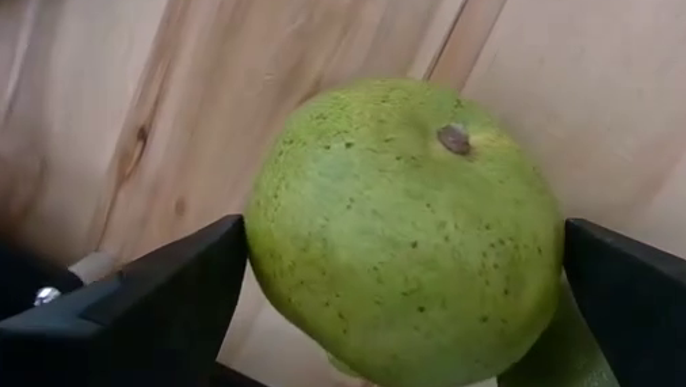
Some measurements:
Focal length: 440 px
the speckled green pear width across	0.07 m
